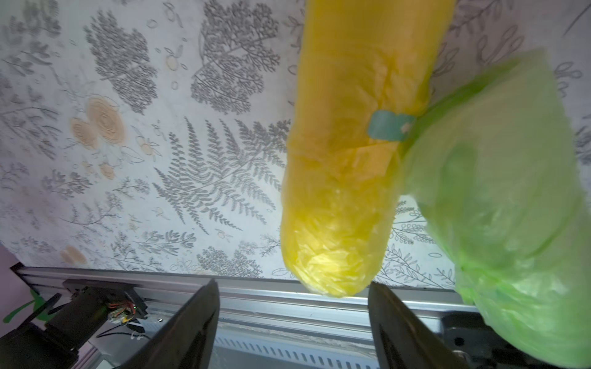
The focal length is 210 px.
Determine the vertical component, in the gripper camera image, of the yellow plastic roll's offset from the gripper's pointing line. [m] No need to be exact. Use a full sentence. Aligning the fingers with the yellow plastic roll, as seen in the wrist camera, takes a vertical move of 0.09m up.
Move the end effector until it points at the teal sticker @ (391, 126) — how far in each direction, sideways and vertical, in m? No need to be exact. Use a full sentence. In the plane normal to the approach direction, the tool must move to align with the teal sticker @ (391, 126) by 0.04m to the right and 0.07m up.
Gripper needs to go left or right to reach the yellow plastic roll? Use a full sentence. Compared with the jaws, the yellow plastic roll is off to the right.
